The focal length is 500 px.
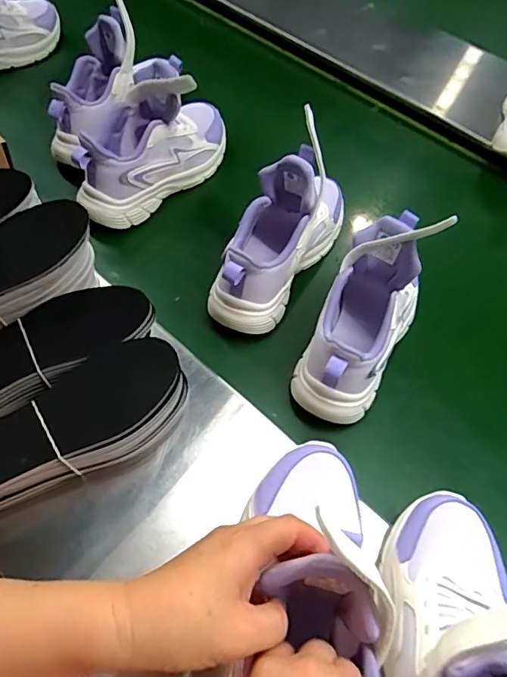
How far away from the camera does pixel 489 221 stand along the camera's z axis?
2.376 feet

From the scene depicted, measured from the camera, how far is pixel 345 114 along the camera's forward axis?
80.6 centimetres

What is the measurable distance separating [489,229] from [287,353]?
0.392m

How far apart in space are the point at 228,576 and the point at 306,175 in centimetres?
37.1

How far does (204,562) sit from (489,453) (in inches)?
13.94

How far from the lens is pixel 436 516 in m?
0.380

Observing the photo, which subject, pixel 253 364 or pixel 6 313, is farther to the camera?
pixel 253 364

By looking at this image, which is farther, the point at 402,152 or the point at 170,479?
the point at 402,152

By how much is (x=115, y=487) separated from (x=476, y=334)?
43.2cm

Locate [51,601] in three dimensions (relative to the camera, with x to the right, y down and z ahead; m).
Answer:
(-0.102, 0.133, 0.253)

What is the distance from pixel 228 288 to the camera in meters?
0.513

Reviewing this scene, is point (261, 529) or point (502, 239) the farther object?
point (502, 239)

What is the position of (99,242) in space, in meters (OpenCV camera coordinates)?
(-0.182, -0.113, 0.588)

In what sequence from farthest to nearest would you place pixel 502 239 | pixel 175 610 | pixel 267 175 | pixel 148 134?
1. pixel 502 239
2. pixel 148 134
3. pixel 267 175
4. pixel 175 610

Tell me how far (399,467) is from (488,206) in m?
0.448

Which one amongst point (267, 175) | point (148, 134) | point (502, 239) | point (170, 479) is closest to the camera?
point (170, 479)

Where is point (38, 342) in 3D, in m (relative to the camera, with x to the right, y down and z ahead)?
(-0.187, 0.004, 0.434)

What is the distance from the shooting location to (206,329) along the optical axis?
553mm

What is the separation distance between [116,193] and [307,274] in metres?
0.244

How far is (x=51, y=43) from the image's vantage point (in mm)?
784

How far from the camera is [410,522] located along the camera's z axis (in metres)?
0.389

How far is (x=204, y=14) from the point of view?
0.896 metres

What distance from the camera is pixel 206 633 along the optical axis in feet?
0.798
